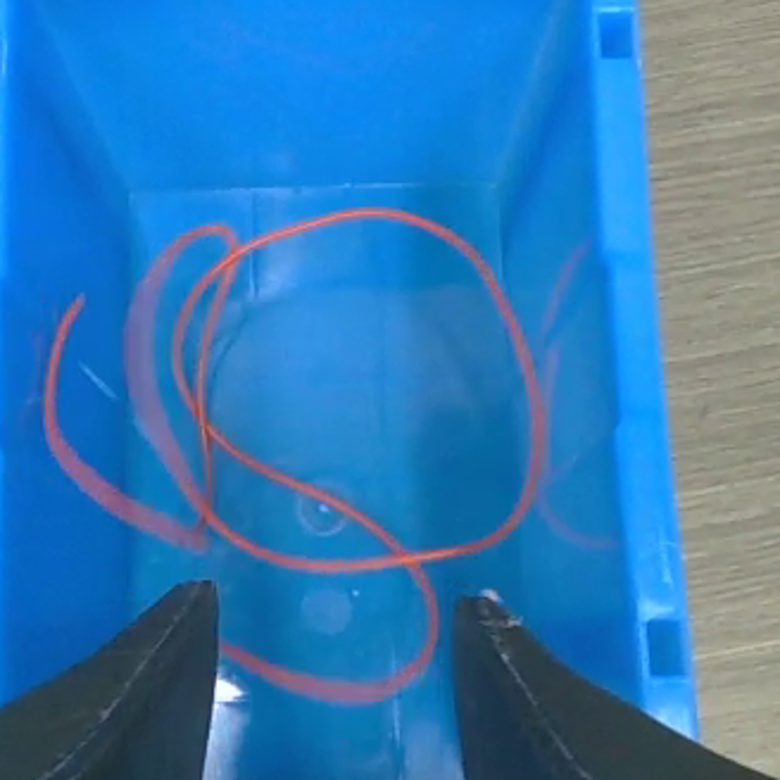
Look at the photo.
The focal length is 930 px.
> Still short of the bright blue bin located at (x=162, y=89) after the jaws advance 200 millimetres straight ahead? Return a boolean.
false
> distance left right from fingers to the bright blue bin located at (x=162, y=89) (millimetres)?
49 left
